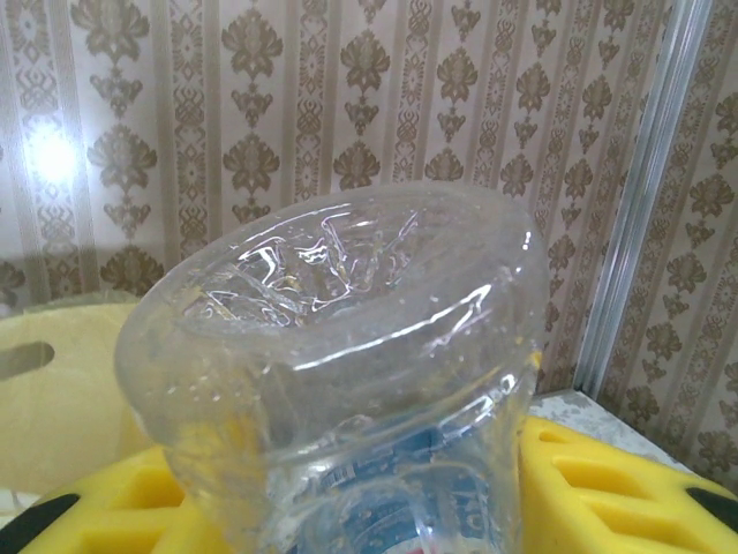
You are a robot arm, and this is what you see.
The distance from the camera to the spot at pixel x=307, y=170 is 58.6 cm.
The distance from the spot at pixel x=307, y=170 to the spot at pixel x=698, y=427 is 79.5 cm.
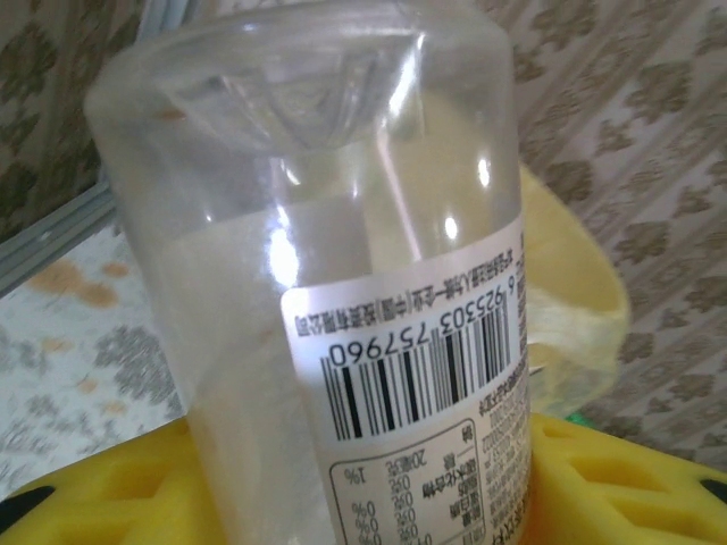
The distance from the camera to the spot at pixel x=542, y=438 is 7.6 cm.
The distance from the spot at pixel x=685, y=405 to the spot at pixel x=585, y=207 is 44.3 cm.
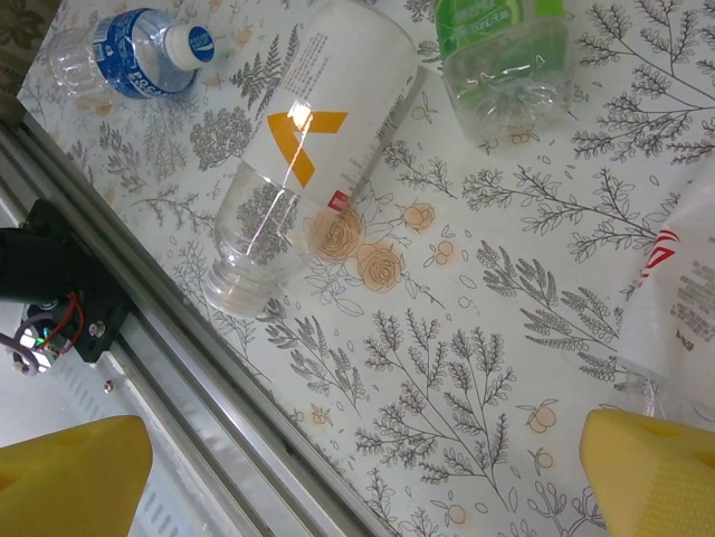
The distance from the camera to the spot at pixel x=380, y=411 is 25.3 cm.
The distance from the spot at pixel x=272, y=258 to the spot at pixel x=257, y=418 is 11.5 cm.
